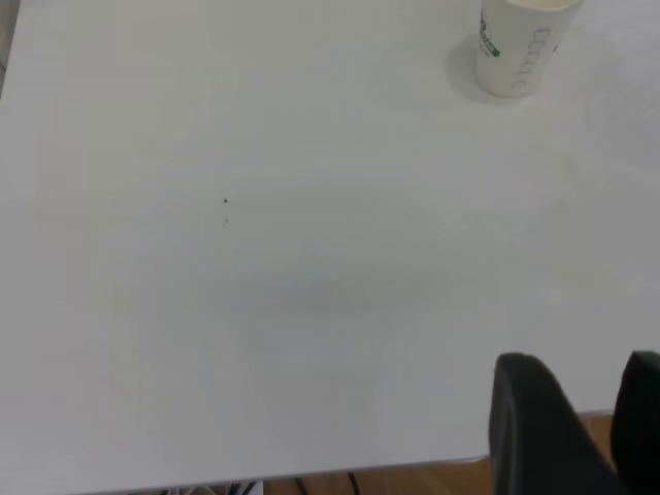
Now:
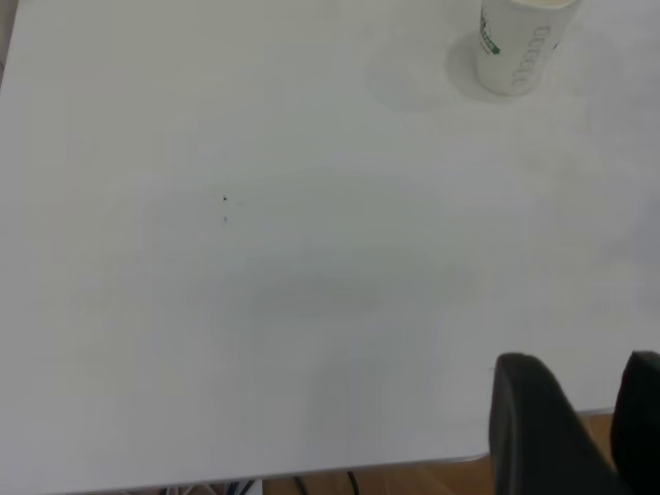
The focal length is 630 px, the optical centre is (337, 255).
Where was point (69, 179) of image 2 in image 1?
[71, 182]
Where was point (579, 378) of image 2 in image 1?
[579, 380]
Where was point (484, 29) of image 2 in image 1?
[484, 31]
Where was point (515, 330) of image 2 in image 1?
[515, 332]
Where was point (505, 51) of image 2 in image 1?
[505, 53]
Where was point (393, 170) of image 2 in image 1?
[393, 172]
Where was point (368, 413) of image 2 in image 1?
[369, 414]
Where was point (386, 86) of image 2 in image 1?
[386, 88]
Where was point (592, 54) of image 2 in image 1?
[592, 56]
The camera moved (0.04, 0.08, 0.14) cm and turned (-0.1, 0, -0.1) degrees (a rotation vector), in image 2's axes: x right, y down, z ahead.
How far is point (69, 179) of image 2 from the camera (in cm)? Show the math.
Same point in image 1: (71, 182)
Lens distortion: small
Corrected for the turn = (71, 182) rotated by (0.1, 0, 0.1) degrees = (71, 180)
Parallax in x = 71 - 69 = 2 px, too small to triangulate
Depth ≈ 57.0 cm
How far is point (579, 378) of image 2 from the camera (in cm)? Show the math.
Same point in image 1: (579, 380)
Lens distortion: small
Corrected for the turn = (579, 380) rotated by (0.1, 0, 0.1) degrees = (579, 379)
Parallax in y = 379 - 378 = 1 px, too small to triangulate
Depth ≈ 47.9 cm
